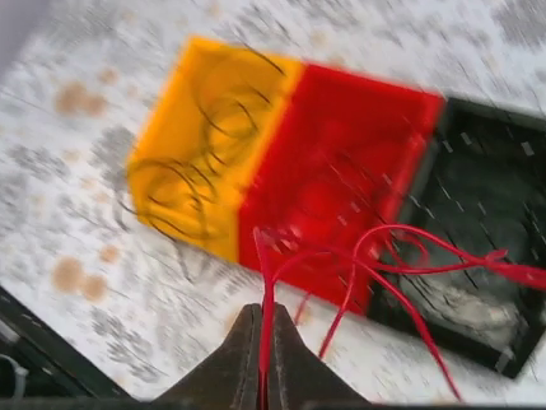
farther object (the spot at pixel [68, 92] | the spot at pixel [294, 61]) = spot at pixel [68, 92]
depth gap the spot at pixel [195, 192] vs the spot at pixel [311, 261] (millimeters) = 81
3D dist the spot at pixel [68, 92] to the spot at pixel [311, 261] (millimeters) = 391
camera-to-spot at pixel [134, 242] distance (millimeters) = 522
